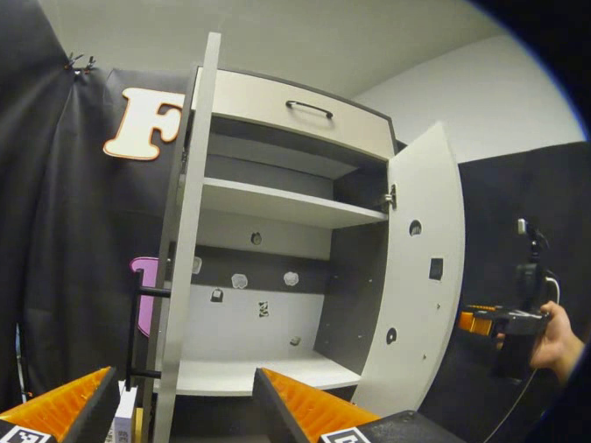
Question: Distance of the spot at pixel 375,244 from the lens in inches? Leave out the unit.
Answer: 26.8

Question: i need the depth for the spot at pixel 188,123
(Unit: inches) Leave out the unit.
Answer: 18.1

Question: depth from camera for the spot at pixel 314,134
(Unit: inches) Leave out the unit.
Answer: 23.0

